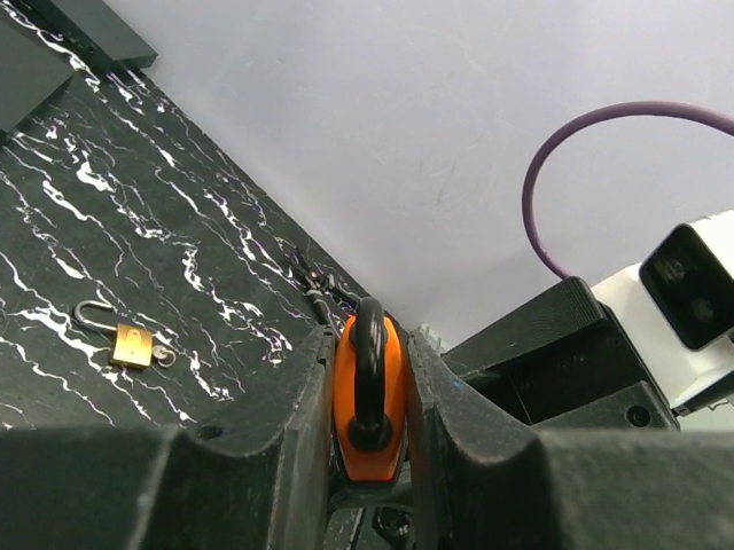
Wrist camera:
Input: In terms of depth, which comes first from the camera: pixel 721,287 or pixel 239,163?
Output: Pixel 721,287
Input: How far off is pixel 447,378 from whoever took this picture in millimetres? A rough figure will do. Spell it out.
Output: One hundred two millimetres
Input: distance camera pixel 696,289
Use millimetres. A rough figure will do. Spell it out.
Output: One hundred eighty-two millimetres
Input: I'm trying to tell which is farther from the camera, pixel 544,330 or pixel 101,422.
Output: Pixel 101,422
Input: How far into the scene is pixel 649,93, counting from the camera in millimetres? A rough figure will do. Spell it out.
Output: Five hundred ninety-six millimetres
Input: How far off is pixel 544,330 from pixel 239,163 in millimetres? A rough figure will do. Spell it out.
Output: Six hundred forty-seven millimetres
